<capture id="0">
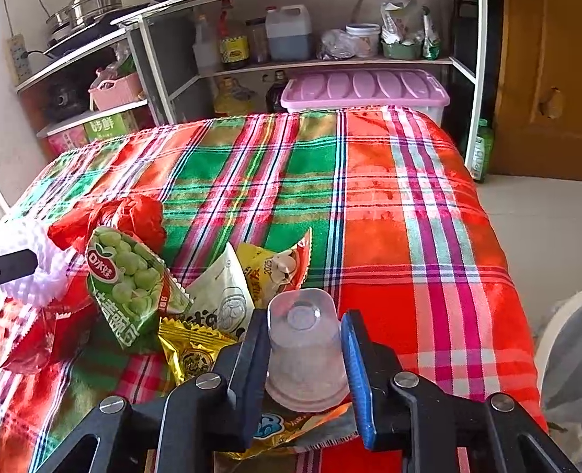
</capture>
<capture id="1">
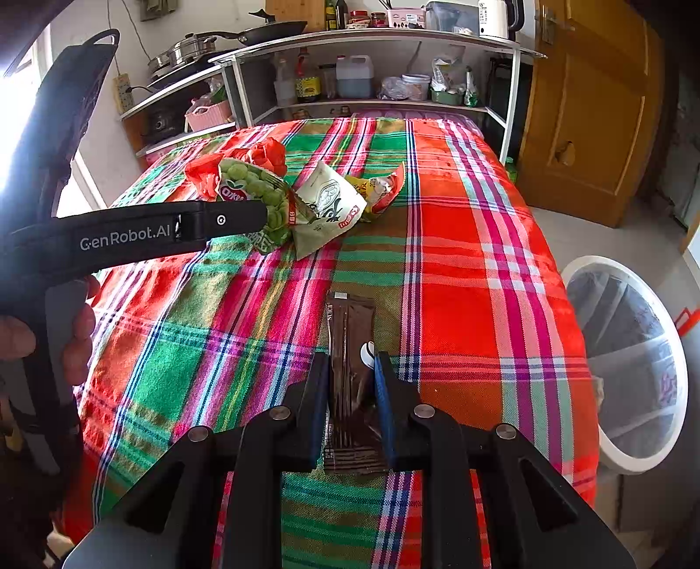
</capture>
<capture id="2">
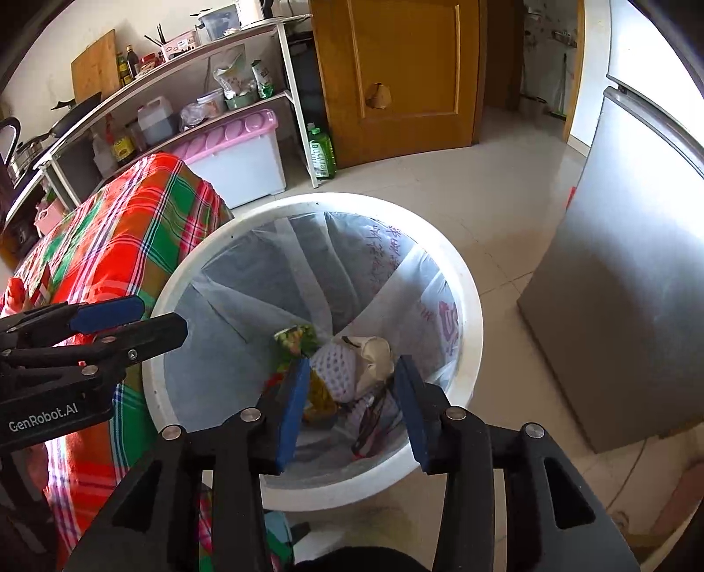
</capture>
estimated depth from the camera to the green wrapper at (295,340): 30 centimeters
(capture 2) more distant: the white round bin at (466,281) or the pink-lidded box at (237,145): The pink-lidded box
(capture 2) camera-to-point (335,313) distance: 34 centimeters
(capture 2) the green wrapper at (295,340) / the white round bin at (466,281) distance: 20 centimeters
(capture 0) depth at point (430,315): 15 centimeters
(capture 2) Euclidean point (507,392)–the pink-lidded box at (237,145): 113 centimeters
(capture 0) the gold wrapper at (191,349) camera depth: 12 centimeters
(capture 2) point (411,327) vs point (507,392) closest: Point (411,327)
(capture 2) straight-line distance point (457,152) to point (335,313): 127 centimeters
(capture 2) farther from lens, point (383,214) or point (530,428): Point (383,214)
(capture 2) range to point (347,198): 23 centimeters
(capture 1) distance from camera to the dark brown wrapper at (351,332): 12 centimeters
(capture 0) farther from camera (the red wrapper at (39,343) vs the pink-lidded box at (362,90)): The pink-lidded box
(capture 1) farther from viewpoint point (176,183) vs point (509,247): Point (176,183)
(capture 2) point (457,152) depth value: 117 centimeters
